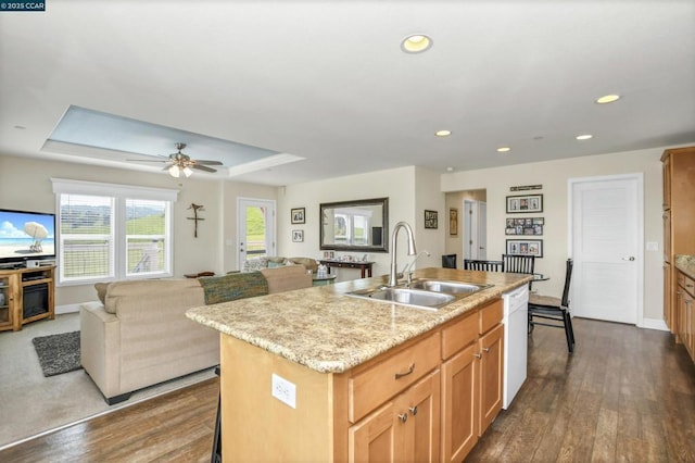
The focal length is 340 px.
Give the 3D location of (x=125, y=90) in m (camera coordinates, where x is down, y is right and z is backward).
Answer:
(-1.07, -1.69, -2.56)

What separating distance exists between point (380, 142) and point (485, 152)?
5.11 ft

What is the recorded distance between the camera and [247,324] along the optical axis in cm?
131

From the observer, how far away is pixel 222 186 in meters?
7.03

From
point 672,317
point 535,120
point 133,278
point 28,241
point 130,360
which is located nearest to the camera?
point 130,360

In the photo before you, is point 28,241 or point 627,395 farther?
point 28,241

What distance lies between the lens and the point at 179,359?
109 inches

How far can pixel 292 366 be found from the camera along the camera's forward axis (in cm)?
112

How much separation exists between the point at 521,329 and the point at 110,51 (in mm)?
3297

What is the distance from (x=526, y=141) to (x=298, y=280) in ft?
10.3

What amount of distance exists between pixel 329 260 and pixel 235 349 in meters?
5.08

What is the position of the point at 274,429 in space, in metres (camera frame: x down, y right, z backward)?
(0.70, -0.26, -1.19)

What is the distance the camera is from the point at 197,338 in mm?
2859

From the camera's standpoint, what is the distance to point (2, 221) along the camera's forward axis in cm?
440

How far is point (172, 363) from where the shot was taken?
8.96 ft

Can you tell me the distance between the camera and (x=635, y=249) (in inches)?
177

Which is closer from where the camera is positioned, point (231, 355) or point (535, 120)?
point (231, 355)

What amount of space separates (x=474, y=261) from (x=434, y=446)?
317 cm

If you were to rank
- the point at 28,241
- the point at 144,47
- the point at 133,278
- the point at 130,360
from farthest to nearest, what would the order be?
1. the point at 133,278
2. the point at 28,241
3. the point at 130,360
4. the point at 144,47

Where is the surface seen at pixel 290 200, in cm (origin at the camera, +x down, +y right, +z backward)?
(-71, -131, -771)

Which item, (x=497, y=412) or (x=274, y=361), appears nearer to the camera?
(x=274, y=361)

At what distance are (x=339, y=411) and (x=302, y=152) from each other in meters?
3.97

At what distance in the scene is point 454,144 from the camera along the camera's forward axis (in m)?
4.14
